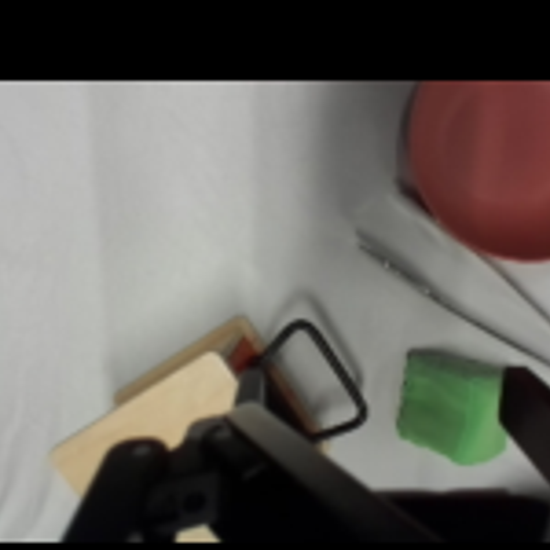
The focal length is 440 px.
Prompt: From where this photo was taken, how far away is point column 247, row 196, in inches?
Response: 15.2 inches

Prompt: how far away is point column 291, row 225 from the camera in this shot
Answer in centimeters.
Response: 38.6 centimeters

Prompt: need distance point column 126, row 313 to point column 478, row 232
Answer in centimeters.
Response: 31.1 centimeters

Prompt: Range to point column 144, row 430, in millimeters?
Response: 309 millimeters

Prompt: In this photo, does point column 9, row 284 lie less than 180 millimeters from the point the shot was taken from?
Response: No

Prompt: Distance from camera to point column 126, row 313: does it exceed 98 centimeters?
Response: No

